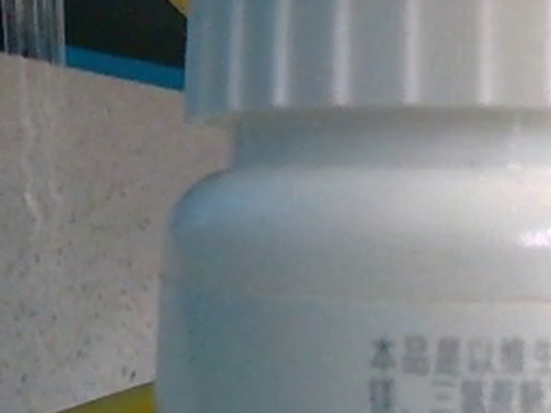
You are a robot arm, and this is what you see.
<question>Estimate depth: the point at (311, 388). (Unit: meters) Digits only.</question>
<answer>0.048</answer>
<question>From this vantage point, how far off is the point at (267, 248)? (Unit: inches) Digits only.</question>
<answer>1.9</answer>
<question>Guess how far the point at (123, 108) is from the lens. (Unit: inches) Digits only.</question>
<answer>26.5</answer>
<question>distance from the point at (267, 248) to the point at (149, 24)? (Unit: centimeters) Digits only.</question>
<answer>75.2</answer>
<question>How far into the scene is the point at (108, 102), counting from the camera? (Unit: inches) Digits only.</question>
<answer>26.9</answer>
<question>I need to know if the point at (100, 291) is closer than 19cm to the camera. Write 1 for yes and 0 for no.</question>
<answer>0</answer>
